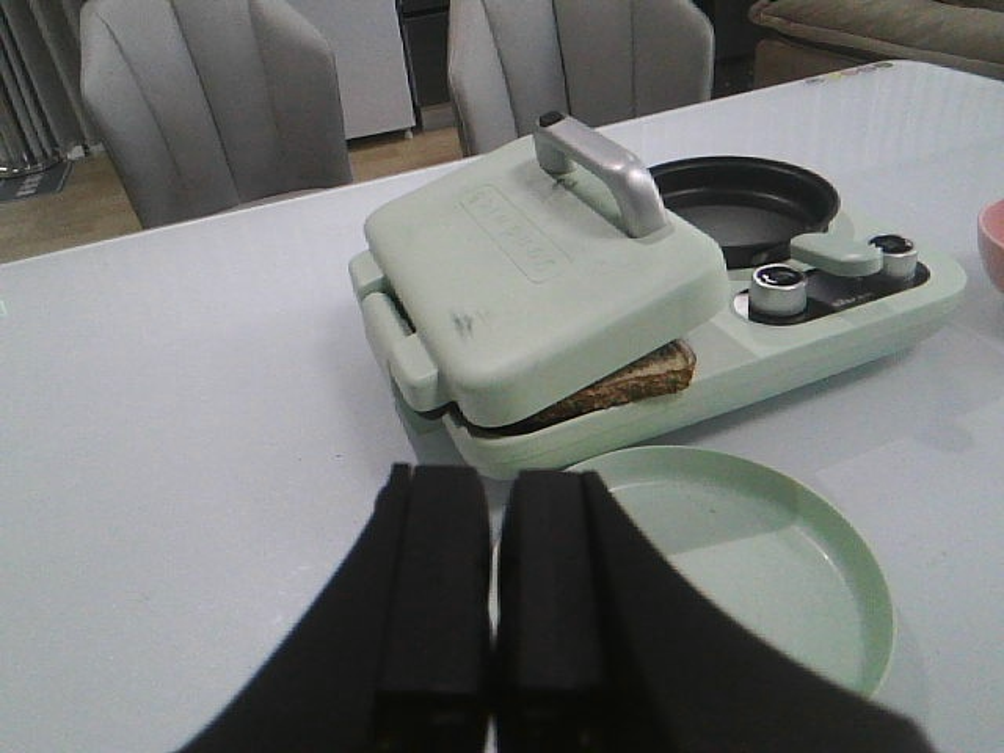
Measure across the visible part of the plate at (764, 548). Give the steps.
Actual size ≈ 15.5 cm
Edge pixels: (637, 448), (892, 646)
Size in the image = √((892 - 637)² + (646 - 448)²) = 323 px
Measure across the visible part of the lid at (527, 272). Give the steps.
Actual size ≈ 18.7 cm
Edge pixels: (377, 352), (660, 203)
Size in the image = √((660 - 377)² + (352 - 203)²) = 320 px
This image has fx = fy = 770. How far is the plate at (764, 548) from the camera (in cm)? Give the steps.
Distance from the camera = focal length × actual size / size in the image = 770 × 15.5 / 323 = 37.0 cm
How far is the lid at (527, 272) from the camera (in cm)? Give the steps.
Distance from the camera = focal length × actual size / size in the image = 770 × 18.7 / 320 = 45.0 cm
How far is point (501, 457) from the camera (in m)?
0.410
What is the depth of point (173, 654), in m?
0.384
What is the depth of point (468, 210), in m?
0.524
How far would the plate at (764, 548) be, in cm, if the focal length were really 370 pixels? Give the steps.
Distance from the camera = focal length × actual size / size in the image = 370 × 15.5 / 323 = 17.8 cm
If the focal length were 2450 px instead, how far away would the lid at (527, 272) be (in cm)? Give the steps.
Distance from the camera = focal length × actual size / size in the image = 2450 × 18.7 / 320 = 143.2 cm
